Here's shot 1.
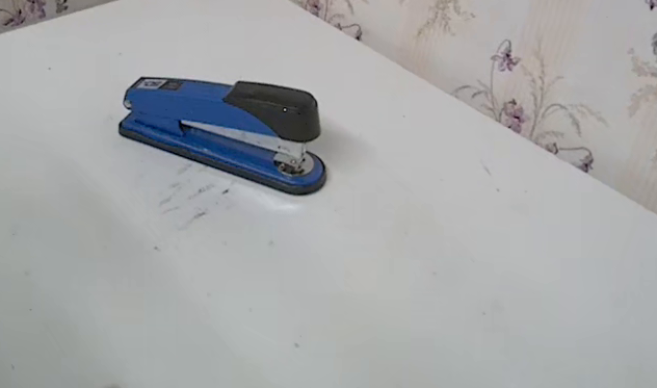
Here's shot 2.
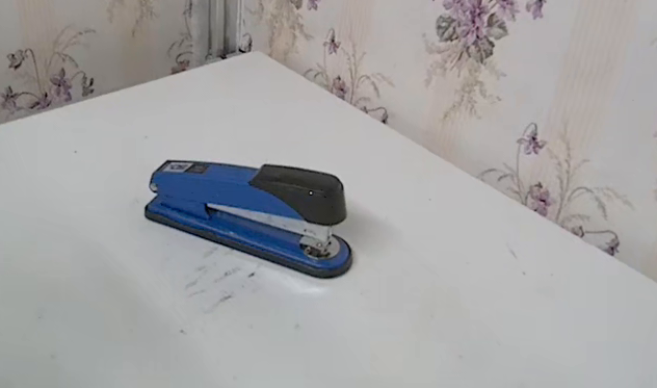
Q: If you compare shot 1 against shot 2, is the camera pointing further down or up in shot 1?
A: Down.
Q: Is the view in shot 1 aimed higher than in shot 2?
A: No.
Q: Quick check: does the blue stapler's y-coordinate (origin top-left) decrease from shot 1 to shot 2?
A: No.
